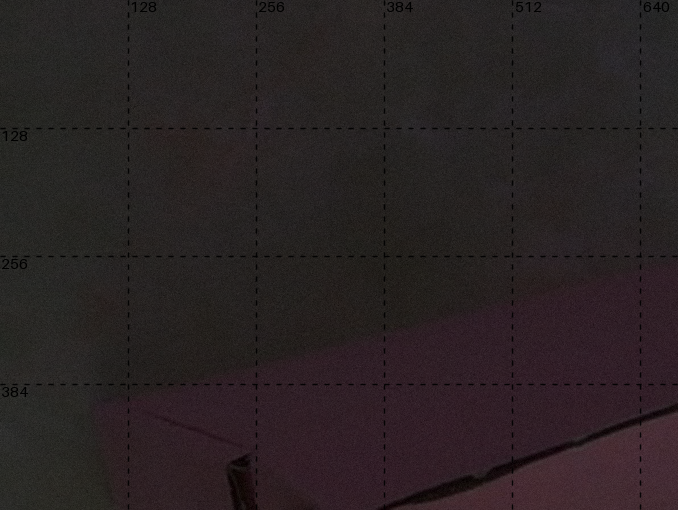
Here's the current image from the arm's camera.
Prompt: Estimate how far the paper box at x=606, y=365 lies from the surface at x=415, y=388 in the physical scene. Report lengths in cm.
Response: 3.5

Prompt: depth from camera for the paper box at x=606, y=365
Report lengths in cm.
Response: 16.0

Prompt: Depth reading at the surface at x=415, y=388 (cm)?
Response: 16.8

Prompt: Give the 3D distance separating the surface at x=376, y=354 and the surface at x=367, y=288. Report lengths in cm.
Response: 4.0

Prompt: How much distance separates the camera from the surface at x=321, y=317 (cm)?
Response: 25.3

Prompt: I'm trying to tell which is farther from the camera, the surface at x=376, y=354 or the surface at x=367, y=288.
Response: surface at x=367, y=288

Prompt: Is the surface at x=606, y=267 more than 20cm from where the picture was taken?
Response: yes

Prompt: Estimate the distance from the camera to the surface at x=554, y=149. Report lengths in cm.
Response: 29.0

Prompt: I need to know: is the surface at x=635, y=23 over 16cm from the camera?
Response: yes

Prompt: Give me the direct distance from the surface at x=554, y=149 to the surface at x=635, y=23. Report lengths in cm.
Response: 5.9

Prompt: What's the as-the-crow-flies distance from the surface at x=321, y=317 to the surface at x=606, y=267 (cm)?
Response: 10.1

